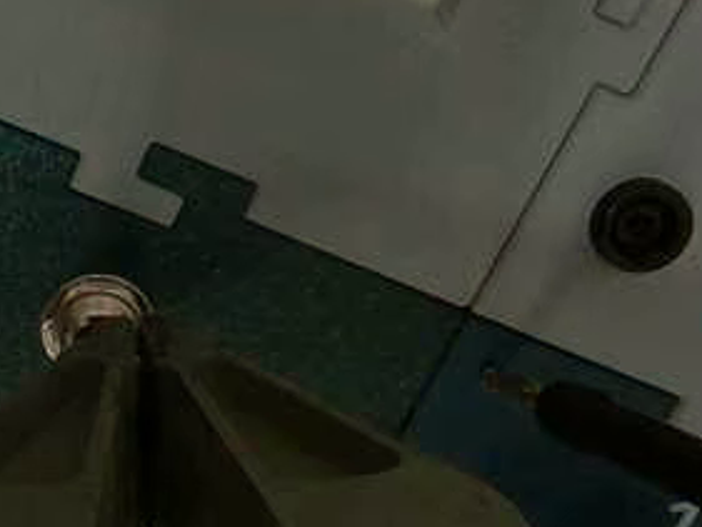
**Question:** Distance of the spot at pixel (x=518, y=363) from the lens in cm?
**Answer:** around 17.7cm

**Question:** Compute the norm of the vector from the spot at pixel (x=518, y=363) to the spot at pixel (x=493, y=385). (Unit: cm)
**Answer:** around 0.5cm

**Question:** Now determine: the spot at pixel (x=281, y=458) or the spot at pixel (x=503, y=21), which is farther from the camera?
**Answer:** the spot at pixel (x=503, y=21)

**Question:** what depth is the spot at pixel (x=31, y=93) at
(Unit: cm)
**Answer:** around 14.4cm

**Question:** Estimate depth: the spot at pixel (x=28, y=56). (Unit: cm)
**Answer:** around 14.2cm

